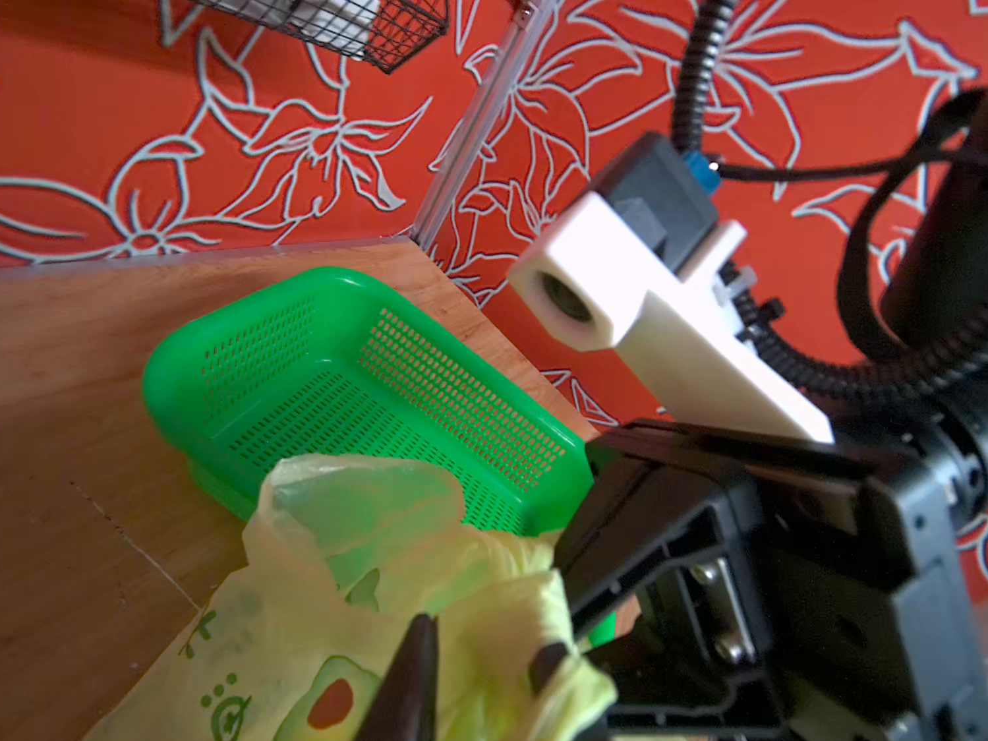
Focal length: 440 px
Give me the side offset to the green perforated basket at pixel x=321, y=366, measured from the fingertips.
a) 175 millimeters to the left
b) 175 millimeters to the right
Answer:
a
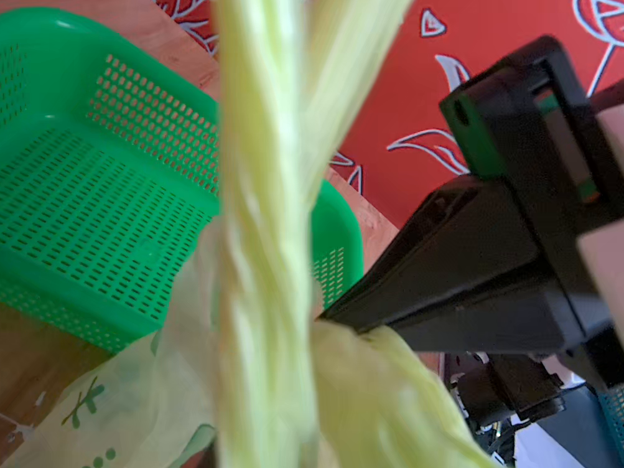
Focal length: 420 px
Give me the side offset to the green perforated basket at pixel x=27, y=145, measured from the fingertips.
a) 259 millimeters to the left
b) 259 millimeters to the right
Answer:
a
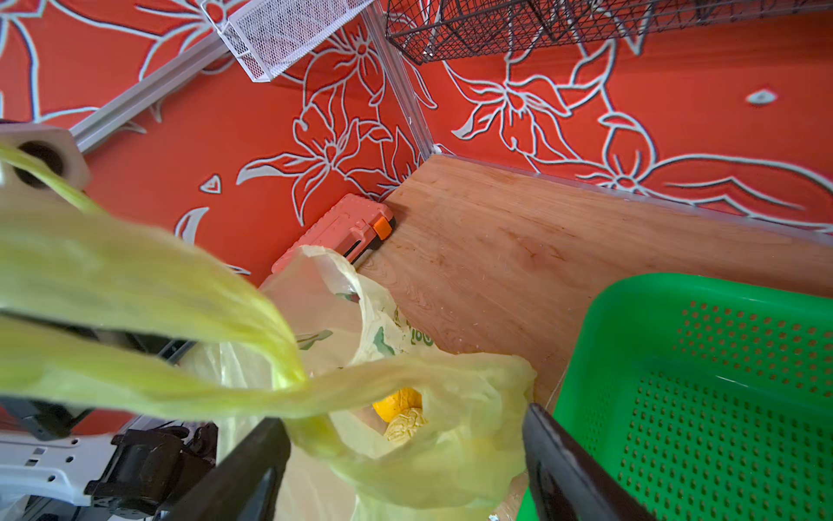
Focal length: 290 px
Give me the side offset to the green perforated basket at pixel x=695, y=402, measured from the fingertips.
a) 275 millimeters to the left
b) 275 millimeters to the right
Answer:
b
